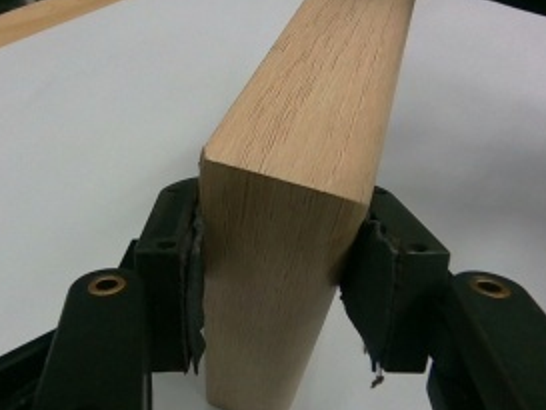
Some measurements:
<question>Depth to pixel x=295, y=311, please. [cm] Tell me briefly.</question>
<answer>Somewhere near 9.4 centimetres.</answer>
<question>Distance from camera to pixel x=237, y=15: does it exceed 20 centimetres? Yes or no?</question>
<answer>yes</answer>
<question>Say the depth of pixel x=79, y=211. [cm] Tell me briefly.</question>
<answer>21.6 centimetres, roughly.</answer>
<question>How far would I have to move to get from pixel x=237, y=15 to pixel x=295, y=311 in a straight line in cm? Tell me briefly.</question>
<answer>35.3 centimetres or so.</answer>
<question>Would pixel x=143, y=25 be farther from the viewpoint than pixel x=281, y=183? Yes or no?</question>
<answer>yes</answer>
